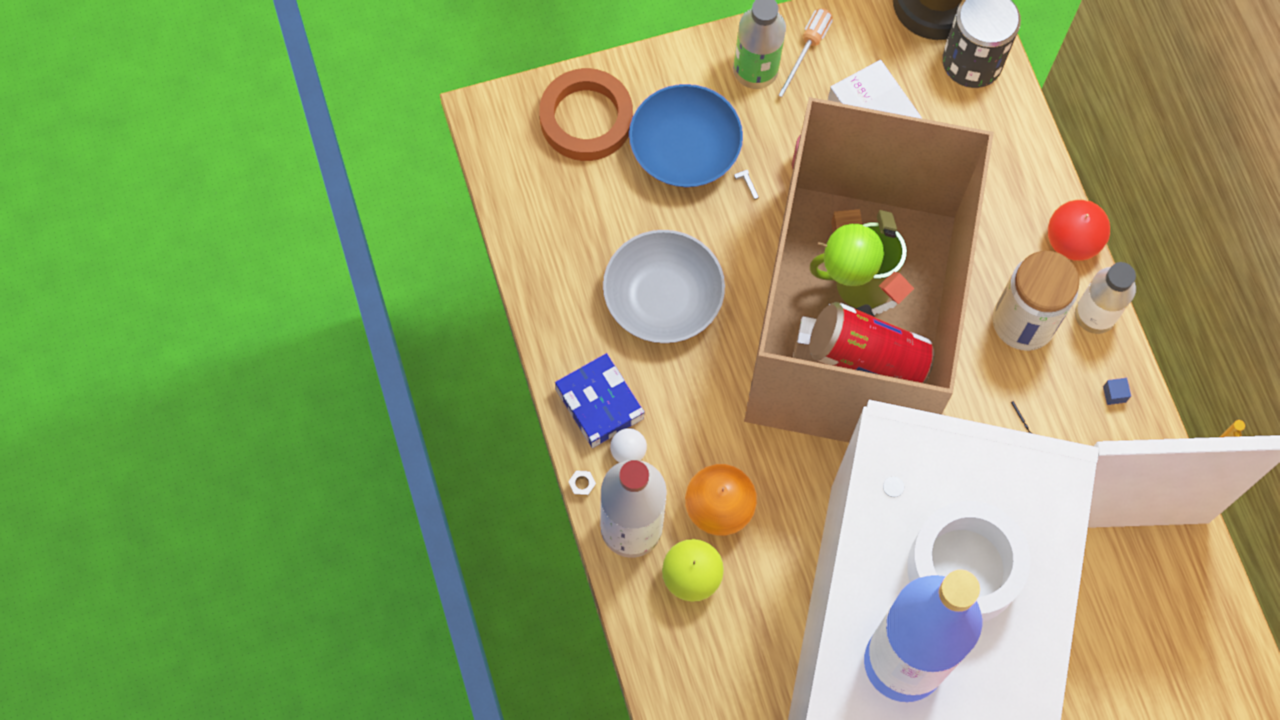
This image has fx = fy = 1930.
**Question:** please estimate depth for the can at (869, 345)
A rough figure will do. Say it as you would aloud.
**Answer:** Two hundred three centimetres.

**Question:** Which one is closer up, the bottle at (924, 635) or pixel (1099, 210)?
**Answer:** The bottle at (924, 635).

**Question:** What's the camera depth reading for the jar at (1036, 300)? A rough figure will do. Say it as you would aloud.
**Answer:** Two hundred eight centimetres.

**Question:** Of the two, pixel (708, 549) and pixel (490, 76), which one is farther back?
**Answer:** Pixel (490, 76).

